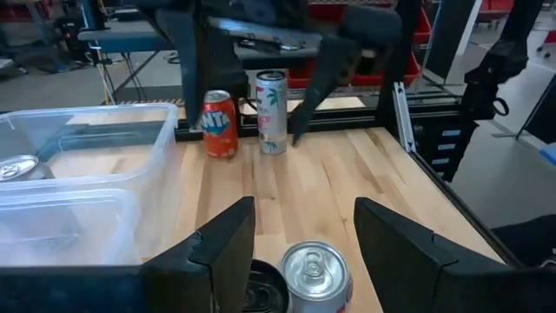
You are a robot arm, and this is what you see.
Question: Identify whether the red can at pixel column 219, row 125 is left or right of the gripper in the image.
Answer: Left

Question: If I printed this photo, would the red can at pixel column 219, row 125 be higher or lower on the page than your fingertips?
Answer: Higher

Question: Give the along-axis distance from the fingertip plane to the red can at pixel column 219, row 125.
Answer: 40.6 cm

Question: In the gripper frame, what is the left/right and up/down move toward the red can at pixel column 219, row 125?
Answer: 12.3 cm left, 6.2 cm down

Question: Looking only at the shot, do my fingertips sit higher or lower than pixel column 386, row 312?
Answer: Higher

